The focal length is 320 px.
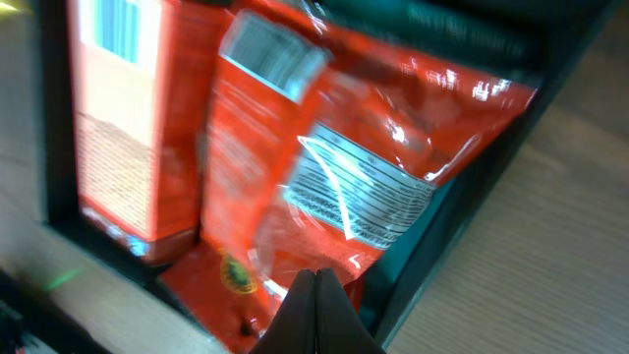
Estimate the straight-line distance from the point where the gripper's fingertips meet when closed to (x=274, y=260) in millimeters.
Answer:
37

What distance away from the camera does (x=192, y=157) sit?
6.22 inches

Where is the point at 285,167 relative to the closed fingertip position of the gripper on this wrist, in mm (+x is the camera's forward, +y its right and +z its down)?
(19, -9, -38)

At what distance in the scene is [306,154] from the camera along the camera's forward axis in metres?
0.108

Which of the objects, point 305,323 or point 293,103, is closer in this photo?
point 305,323

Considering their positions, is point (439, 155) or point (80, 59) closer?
point (439, 155)

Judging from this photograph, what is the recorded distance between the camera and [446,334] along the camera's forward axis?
0.201 meters

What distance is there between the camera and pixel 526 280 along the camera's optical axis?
0.172m

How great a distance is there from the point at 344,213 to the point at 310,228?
1.6 cm

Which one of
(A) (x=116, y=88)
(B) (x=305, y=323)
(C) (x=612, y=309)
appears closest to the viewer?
(B) (x=305, y=323)

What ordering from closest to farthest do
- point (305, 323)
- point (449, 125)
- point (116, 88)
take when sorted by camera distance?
point (305, 323), point (449, 125), point (116, 88)

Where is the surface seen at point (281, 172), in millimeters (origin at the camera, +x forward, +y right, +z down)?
(115, -11, -1)

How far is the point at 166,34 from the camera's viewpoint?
0.121 metres

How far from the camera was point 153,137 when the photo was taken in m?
0.142

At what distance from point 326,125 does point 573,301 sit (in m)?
0.170

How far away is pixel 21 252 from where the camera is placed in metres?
0.372

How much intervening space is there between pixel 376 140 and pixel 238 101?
55 mm

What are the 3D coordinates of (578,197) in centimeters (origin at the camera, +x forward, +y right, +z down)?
(15.1, 12.8, 1.0)

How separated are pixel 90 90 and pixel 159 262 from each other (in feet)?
0.317

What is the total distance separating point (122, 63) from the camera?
13.4 cm

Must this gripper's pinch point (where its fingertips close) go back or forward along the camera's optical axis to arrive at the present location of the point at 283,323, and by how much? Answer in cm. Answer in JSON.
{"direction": "back", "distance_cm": 3.3}

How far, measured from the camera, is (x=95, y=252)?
0.180m

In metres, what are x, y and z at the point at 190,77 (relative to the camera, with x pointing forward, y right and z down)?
(0.135, -0.052, -0.042)

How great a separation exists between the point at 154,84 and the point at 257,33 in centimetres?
5.1

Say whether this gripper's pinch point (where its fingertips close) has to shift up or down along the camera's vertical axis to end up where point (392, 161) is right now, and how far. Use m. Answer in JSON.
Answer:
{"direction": "up", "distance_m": 0.039}

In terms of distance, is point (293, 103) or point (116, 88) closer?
point (293, 103)
